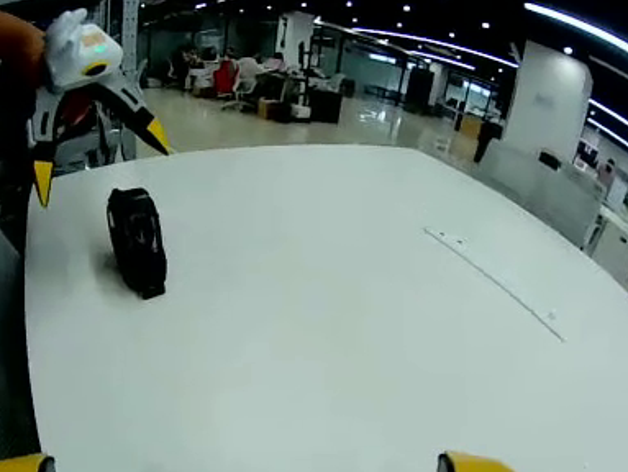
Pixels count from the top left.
Input: Where along the depth axis is the spot at (236, 84), counting from the camera? In centimetres, please.
Output: 452.2 centimeters.
Input: distance from the tape measure at (135, 240) to the spot at (294, 184)? In centimetres, please.
Output: 37.7 centimeters.
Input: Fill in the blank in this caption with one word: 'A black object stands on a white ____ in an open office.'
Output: Table
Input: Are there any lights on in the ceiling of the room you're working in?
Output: Yes, several are lit.
Input: What is the depth value of the spot at (63, 81)? In centimetres, please.
Output: 24.9 centimeters.
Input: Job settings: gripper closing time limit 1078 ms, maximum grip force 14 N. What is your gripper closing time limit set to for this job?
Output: 1078 ms
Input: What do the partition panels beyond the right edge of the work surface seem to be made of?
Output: They seem to be made of a translucent material such as frosted glass or plastic.
